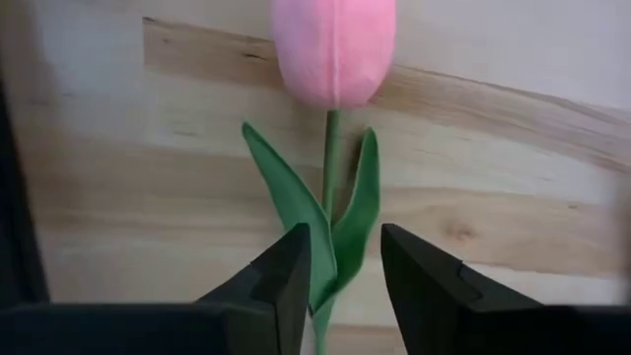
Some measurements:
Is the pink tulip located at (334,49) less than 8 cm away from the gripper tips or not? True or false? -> True
